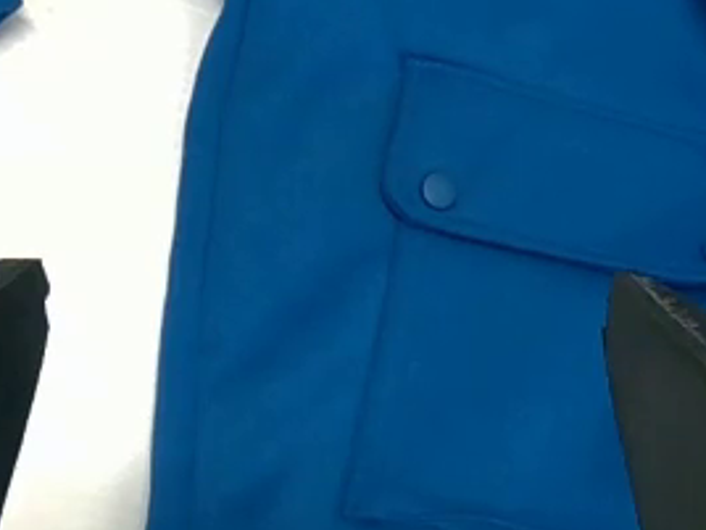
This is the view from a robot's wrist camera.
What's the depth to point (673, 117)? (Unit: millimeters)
423 mm
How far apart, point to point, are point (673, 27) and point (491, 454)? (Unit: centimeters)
19.2 cm
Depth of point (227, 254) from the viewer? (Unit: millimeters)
378 mm
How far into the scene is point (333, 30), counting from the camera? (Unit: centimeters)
39.1 cm
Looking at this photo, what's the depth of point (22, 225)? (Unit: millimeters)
368 mm
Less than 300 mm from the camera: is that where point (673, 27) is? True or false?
false
